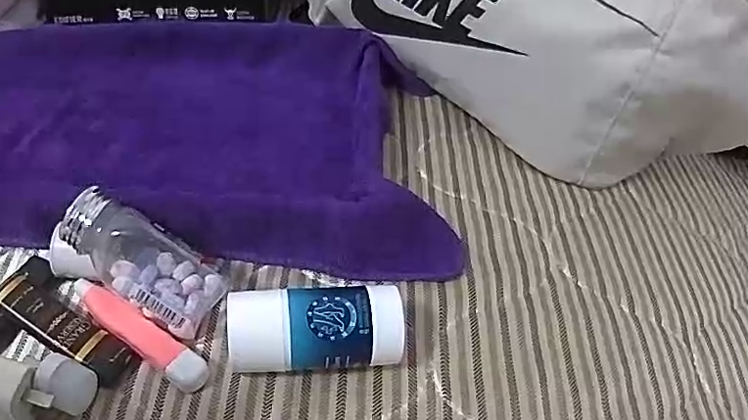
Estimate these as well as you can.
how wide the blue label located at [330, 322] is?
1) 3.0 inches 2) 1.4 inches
2) 1.4 inches
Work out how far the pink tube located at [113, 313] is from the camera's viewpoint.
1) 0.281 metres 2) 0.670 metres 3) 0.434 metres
1) 0.281 metres
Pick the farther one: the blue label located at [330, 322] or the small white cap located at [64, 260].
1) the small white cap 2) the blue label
1) the small white cap
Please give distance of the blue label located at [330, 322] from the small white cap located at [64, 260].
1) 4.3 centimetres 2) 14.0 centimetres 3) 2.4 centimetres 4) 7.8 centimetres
2) 14.0 centimetres
